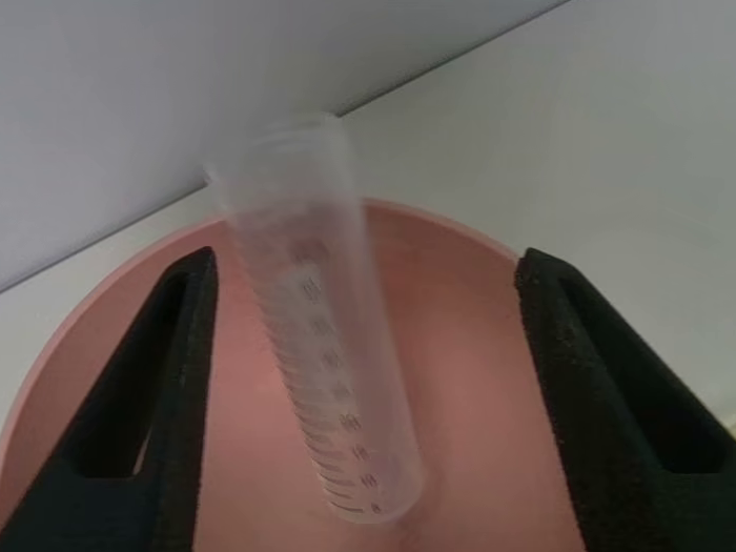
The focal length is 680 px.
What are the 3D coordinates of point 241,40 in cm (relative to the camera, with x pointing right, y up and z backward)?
(-4.2, 7.8, -22.3)

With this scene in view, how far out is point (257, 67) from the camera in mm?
236

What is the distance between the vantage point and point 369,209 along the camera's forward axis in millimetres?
178

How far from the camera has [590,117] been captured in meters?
0.28

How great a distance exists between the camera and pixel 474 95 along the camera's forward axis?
0.949 feet

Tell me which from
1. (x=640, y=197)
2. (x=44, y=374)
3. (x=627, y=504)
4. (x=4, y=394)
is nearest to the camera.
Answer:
(x=627, y=504)

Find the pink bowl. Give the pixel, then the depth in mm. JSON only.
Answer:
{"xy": [489, 548], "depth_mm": 190}

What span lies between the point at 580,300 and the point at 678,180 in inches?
7.58

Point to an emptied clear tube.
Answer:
(321,338)

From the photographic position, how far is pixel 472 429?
0.20m

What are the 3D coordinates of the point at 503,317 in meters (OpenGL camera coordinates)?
(0.035, -0.011, -0.180)

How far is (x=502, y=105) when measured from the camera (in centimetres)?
28.7

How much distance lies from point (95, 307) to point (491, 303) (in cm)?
10.1

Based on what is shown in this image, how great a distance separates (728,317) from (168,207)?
0.21m

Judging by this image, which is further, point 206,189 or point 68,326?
point 206,189

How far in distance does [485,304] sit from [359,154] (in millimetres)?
113

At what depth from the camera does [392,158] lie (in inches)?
10.76

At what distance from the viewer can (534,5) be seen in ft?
0.99

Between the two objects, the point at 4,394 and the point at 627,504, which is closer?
the point at 627,504
